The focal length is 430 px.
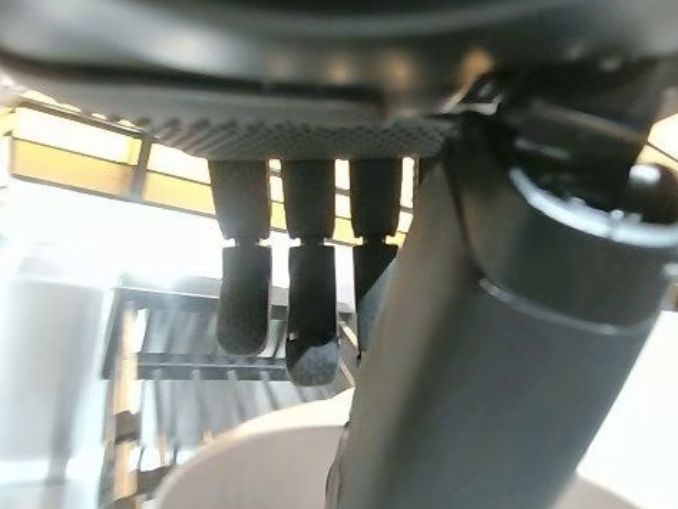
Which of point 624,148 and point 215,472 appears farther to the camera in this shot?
point 215,472

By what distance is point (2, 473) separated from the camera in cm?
35.7

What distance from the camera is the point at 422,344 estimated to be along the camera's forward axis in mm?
60

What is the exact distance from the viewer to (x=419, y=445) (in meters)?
0.07

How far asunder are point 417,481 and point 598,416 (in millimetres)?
29

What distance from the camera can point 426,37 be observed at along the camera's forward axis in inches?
1.77

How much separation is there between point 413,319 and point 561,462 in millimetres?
33

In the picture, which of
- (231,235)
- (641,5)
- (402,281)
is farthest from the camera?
(231,235)

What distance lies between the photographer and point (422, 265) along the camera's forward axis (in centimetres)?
6.0

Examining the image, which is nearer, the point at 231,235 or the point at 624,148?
the point at 624,148

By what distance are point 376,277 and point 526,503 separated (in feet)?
0.26

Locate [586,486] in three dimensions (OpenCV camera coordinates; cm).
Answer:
(9.2, 8.7, 15.3)

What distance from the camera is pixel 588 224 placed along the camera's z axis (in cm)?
4.8

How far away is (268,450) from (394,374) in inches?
4.35

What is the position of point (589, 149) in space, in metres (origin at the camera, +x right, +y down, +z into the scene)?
(0.030, -0.012, 0.052)

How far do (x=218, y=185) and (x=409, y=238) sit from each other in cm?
7.5

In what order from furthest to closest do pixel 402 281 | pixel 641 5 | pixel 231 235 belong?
pixel 231 235, pixel 402 281, pixel 641 5

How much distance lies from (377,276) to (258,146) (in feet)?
0.22

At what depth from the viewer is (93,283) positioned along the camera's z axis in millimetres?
320

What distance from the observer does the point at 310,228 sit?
137mm

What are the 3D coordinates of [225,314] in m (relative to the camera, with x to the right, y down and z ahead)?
(-0.037, 0.019, 0.139)

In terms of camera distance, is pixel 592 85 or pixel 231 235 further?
pixel 231 235

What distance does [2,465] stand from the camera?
0.36 metres
